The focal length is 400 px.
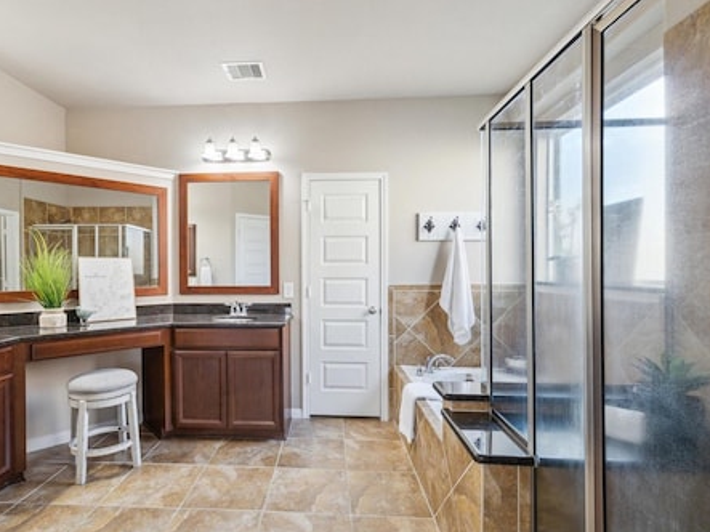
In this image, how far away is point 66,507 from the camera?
1.99 m

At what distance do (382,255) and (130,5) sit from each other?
8.17 feet

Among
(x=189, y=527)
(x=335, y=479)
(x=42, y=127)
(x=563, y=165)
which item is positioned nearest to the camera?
(x=563, y=165)

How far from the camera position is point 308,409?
11.5 feet

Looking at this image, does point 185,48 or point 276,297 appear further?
point 276,297

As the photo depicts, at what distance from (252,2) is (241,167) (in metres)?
1.53

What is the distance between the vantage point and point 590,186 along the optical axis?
1.32 metres

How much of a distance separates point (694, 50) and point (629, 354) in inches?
30.3

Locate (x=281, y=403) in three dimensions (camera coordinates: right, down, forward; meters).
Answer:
(-0.57, 1.02, 2.92)

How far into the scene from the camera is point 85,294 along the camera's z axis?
2.80 m

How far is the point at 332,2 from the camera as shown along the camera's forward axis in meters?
2.18

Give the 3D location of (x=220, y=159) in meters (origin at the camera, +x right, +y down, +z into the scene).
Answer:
(-1.22, -0.95, 3.41)

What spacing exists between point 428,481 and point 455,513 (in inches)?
19.4

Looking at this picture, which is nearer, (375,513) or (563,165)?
(563,165)

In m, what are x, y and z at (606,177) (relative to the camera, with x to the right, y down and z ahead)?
(0.71, -0.26, 1.27)

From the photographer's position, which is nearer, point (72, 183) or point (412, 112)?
point (72, 183)

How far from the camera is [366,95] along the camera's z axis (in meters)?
3.45

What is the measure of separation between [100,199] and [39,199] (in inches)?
16.5

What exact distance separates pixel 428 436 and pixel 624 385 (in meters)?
1.26

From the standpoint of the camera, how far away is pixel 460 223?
359cm

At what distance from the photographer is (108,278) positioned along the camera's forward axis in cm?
293

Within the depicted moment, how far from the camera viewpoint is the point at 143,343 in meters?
2.69

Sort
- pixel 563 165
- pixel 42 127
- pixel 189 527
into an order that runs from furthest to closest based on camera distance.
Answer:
pixel 42 127 → pixel 189 527 → pixel 563 165
